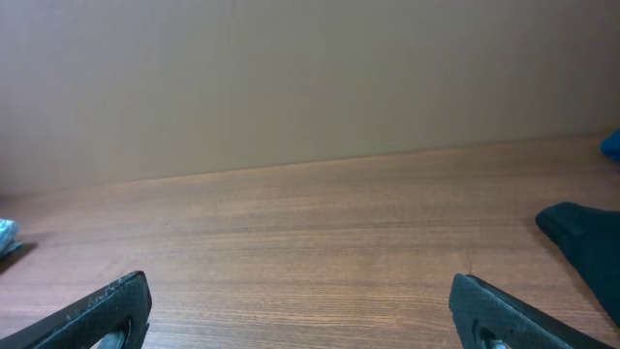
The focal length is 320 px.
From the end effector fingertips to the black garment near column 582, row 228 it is 345 millimetres.
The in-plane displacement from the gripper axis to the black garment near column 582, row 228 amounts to 270 millimetres right and 105 millimetres down.
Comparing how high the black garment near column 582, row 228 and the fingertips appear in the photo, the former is higher.
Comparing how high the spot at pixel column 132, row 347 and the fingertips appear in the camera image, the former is lower.
